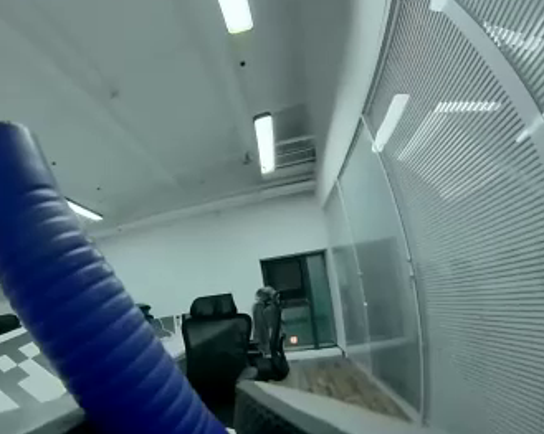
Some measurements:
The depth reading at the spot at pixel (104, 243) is 4.57 meters.
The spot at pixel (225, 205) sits 4.61 meters from the camera.
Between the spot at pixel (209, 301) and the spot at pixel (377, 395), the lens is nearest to the spot at pixel (209, 301).
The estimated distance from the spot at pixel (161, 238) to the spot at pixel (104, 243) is 1.40 meters.
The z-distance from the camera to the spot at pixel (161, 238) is 4.63 meters.
